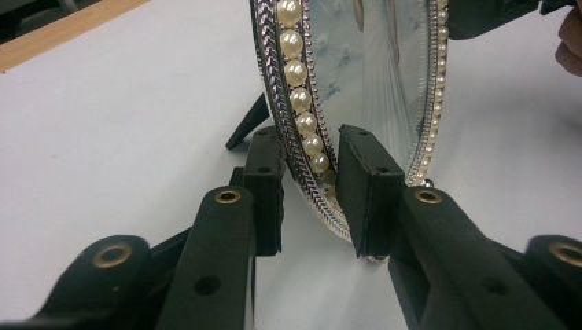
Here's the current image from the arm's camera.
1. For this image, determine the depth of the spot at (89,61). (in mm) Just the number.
279
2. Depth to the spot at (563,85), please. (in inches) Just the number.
10.4
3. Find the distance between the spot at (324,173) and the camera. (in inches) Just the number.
4.1
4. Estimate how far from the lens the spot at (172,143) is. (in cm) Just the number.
21.1
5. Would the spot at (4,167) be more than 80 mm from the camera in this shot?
yes
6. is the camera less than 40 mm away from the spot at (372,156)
no
